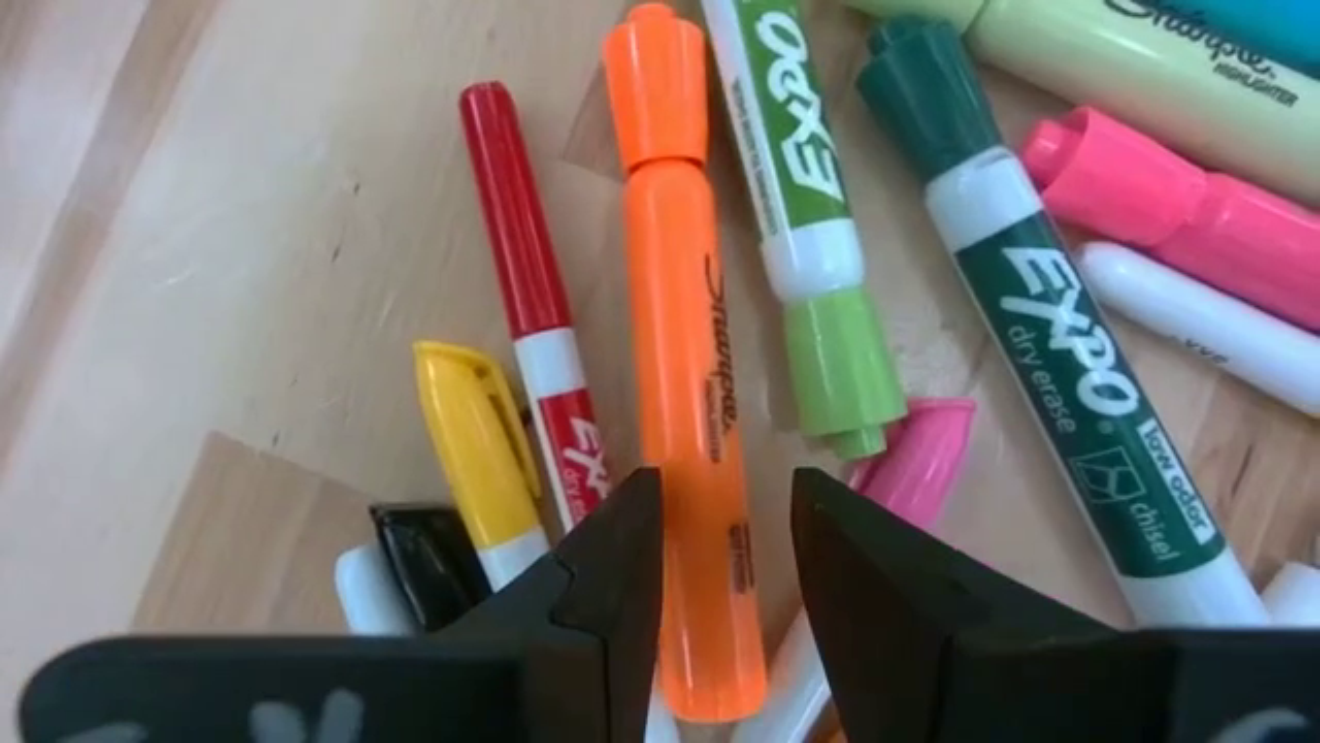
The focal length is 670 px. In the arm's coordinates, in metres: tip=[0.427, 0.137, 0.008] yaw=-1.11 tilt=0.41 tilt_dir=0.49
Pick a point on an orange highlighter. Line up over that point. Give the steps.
Orange highlighter: pixel (712, 659)
Where the gripper would land: (726, 488)
Gap right in the picture ≈ -0.002 m
Gap up in the picture ≈ -0.027 m
Picture right, in the arm's axes = (cos(yaw), sin(yaw)) = (cos(-1.11), sin(-1.11)) = (0.445, -0.896)
Picture up, in the arm's axes = (-sin(yaw), cos(yaw)) = (0.896, 0.445)
Move = gap right × picture right + gap up × picture up = -0.002 × (0.445, -0.896) + (-0.027) × (0.896, 0.445) = (-0.025, -0.010) m
New position = tip + move = (0.427, 0.137) + (-0.025, -0.010) = (0.402, 0.127) m
Length of the move = √((-0.025)² + (-0.010)²) = 0.027 m
Already lined up (within 0.02 m)? 0.027 ≥ 0.02, so no
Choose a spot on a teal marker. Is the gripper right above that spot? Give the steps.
Teal marker: pixel (1184, 580)
Where the gripper would land: (726, 488)
Gap right in the picture ≈ 0.075 m
Gap up in the picture ≈ -0.015 m
Picture right, in the arm's axes = (cos(yaw), sin(yaw)) = (cos(-1.11), sin(-1.11)) = (0.445, -0.896)
Picture up, in the arm's axes = (-sin(yaw), cos(yaw)) = (0.896, 0.445)
Move = gap right × picture right + gap up × picture up = 0.075 × (0.445, -0.896) + (-0.015) × (0.896, 0.445) = (0.020, -0.074) m
New position = tip + move = (0.427, 0.137) + (0.020, -0.074) = (0.447, 0.063) m
Length of the move = √(0.020² + (-0.074)²) = 0.077 m
Lined up (within 0.02 m)? 0.077 ≥ 0.02, so no
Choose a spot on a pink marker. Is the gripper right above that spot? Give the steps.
Pink marker: pixel (1211, 225)
Where the gripper would land: (726, 488)
Gap right in the picture ≈ 0.084 m
Gap up in the picture ≈ 0.045 m
Picture right, in the arm's axes = (cos(yaw), sin(yaw)) = (cos(-1.11), sin(-1.11)) = (0.445, -0.896)
Picture up, in the arm's axes = (-sin(yaw), cos(yaw)) = (0.896, 0.445)
Move = gap right × picture right + gap up × picture up = 0.084 × (0.445, -0.896) + 0.045 × (0.896, 0.445) = (0.078, -0.055) m
New position = tip + move = (0.427, 0.137) + (0.078, -0.055) = (0.505, 0.082) m
Length of the move = √(0.078² + (-0.055)²) = 0.095 m
Lined up (within 0.02 m)? 0.095 ≥ 0.02, so no
